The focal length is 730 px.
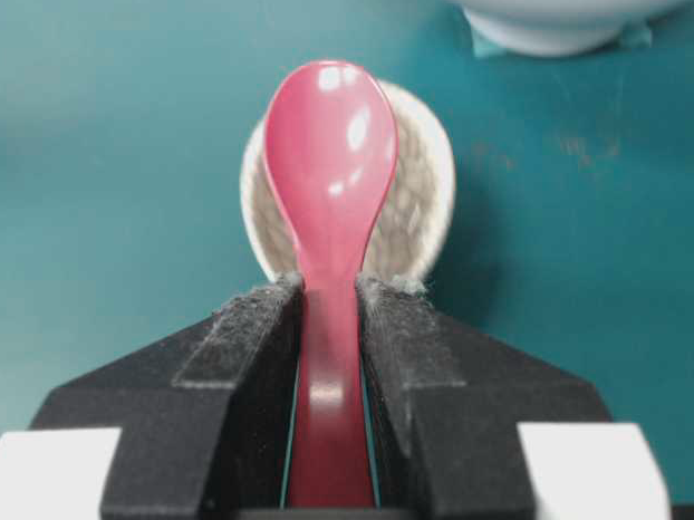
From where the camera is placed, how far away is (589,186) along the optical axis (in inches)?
9.46

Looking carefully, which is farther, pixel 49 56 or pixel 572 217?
pixel 49 56

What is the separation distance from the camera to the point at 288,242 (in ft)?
0.715

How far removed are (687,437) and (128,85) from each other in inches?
9.11

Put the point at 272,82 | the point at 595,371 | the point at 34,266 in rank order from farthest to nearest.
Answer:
the point at 272,82, the point at 34,266, the point at 595,371

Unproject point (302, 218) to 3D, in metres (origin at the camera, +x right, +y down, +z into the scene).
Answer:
(-0.011, -0.010, 0.180)

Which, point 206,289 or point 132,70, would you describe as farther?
point 132,70

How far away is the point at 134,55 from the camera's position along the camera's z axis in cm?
29.6

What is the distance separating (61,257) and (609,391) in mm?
177

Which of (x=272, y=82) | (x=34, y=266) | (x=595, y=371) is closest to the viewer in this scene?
(x=595, y=371)

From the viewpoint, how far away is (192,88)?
0.282 metres

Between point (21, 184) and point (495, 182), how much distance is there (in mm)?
169

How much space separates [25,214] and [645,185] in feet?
0.695

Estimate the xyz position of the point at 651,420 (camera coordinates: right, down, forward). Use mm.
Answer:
(82, 43, 194)

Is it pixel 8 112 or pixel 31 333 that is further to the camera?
pixel 8 112

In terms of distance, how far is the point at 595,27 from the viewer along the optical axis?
0.781 feet

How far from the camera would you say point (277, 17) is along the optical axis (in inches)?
11.89

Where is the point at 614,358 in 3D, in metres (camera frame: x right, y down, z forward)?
(0.076, 0.028, 0.206)

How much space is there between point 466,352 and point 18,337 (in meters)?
0.171

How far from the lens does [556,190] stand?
241 millimetres

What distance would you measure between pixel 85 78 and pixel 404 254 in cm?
16.3

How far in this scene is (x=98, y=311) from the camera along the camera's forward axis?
229mm

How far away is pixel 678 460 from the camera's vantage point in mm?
188
